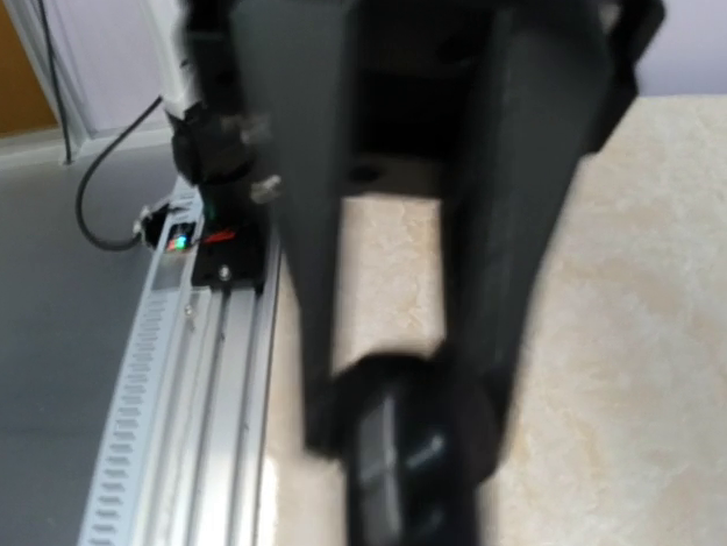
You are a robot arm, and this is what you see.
Operator: Range to the surface at (235, 354)? (in inches)
Robot: 19.0 inches.
Operator: Which one is more distant from the lens: the surface at (417, 430) or the surface at (199, 120)?
Robot: The surface at (199, 120).
Operator: Less than 50 inches between the lens and the surface at (660, 177)?
Robot: Yep.
Operator: how far the surface at (199, 120) from the surface at (660, 177)
(in inches)
Robot: 18.3 inches.
Operator: How far does the surface at (565, 51) lie from the point of view of this shot? (in inches)
Robot: 3.7 inches.
